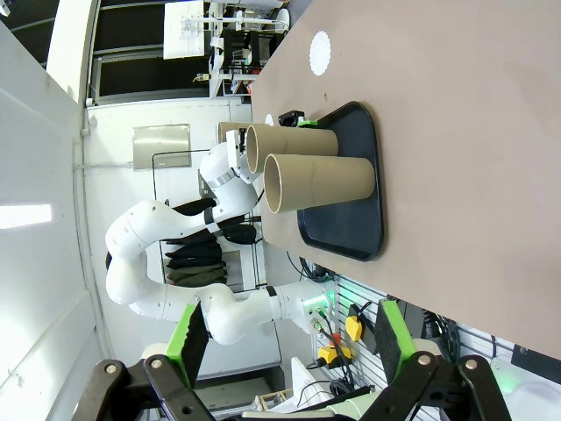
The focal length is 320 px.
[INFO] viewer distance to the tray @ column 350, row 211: 567mm
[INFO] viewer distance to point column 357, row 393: 648mm
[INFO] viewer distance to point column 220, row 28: 2824mm
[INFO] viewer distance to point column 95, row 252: 3647mm
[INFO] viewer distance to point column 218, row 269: 3969mm
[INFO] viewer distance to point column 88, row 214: 3598mm
